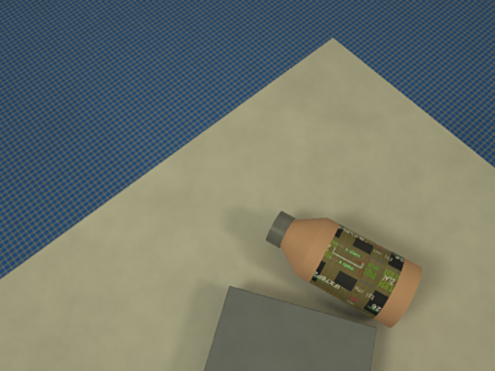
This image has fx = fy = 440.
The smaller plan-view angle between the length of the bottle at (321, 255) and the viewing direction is 59 deg.
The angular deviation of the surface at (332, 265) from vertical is 61 deg.
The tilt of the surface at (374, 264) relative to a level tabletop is 6 deg.
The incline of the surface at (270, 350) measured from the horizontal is 0 deg.
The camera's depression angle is 66 deg.
